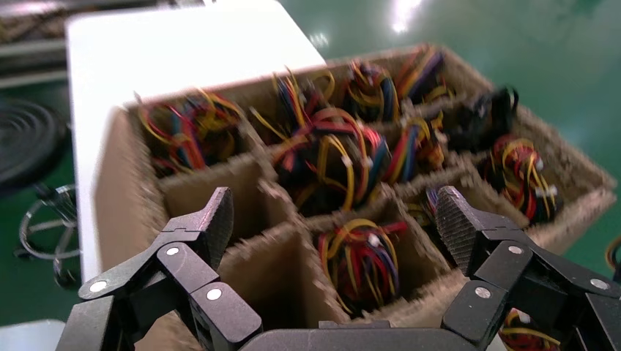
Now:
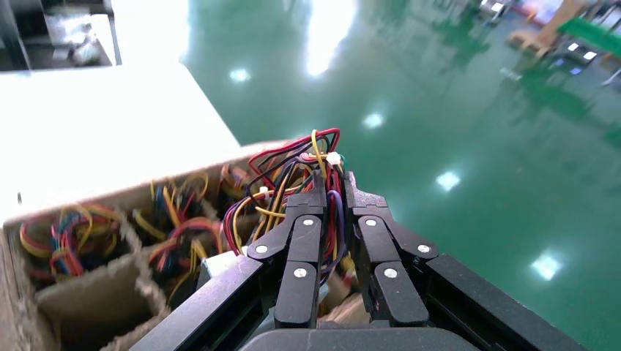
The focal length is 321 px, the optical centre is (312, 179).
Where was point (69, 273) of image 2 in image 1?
[190, 164]
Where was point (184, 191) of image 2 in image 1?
[306, 90]
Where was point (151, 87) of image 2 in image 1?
[246, 20]
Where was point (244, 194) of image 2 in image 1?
[380, 97]
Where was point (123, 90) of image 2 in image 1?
[219, 23]
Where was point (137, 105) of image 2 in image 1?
[233, 37]
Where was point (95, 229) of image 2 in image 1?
[215, 122]
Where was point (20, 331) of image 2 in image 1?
[149, 215]
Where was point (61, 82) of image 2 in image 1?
[163, 16]
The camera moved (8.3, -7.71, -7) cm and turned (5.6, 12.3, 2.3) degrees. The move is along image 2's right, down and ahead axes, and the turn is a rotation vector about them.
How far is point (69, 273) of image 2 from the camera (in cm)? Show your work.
Match in image 1: (190, 164)
Lens distortion: small
With the camera's turn undone = (190, 164) rotated by (-5.6, -12.3, -2.3) degrees = (103, 203)
Shift in y = 203 − 273 = -70 px
Pixels from centre = 203 − 179 = 24 px
Depth = (focal length × move down − pixels from centre × move ahead) ÷ shift = (321 × (-7.71) − 24 × (-7)) ÷ (-70) = (-2474.91 − (-168)) ÷ (-70) = -2306.91 ÷ (-70) = 33.0 cm
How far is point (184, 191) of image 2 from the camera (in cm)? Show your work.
Match in image 1: (306, 90)
Lens distortion: small
With the camera's turn undone = (306, 90) rotated by (-5.6, -12.3, -2.3) degrees = (234, 123)
Shift in y = 123 − 191 = -68 px
Pixels from centre = 123 − 179 = -56 px
Depth = (focal length × move down − pixels from centre × move ahead) ÷ shift = (321 × (-7.71) − (-56) × (-7)) ÷ (-68) = (-2474.91 − 392) ÷ (-68) = -2866.91 ÷ (-68) = 42.2 cm
